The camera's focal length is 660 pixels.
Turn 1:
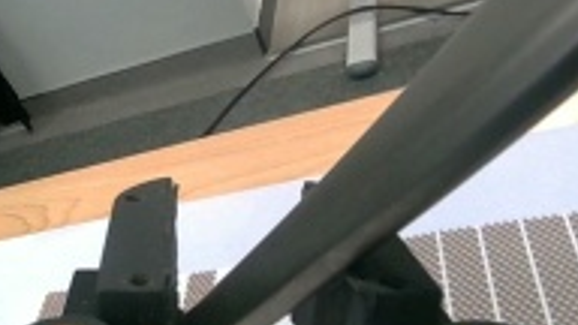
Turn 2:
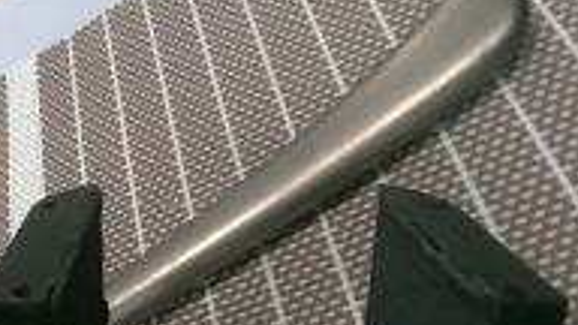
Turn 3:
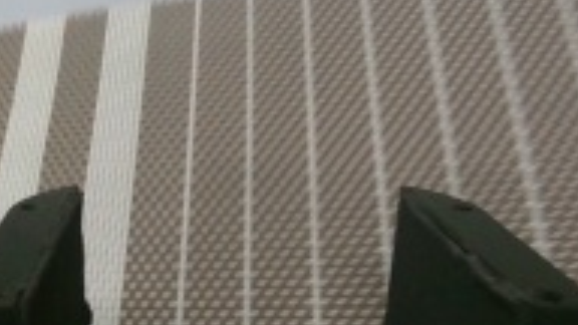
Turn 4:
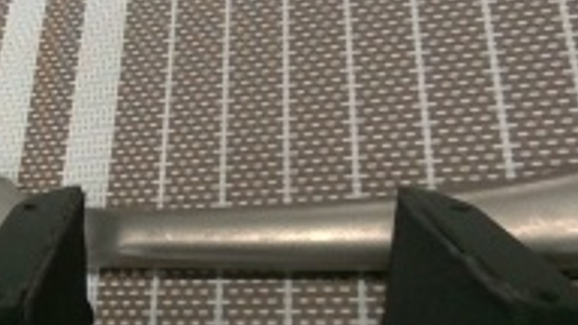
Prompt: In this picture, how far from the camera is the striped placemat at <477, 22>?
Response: Approximately 0.13 meters.

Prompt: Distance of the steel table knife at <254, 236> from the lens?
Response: Approximately 0.12 meters.

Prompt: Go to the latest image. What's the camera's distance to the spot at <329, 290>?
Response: Approximately 0.12 meters.

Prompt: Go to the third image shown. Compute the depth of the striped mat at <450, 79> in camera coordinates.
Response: Approximately 0.14 meters.

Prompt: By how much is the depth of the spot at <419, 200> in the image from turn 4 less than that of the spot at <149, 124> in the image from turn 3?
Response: 0.05 meters.

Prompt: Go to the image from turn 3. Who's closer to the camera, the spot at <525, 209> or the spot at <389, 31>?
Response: The spot at <525, 209>.

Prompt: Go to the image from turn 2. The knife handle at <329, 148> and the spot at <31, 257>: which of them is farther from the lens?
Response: The knife handle at <329, 148>.

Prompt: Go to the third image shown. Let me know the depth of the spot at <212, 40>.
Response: Approximately 0.15 meters.

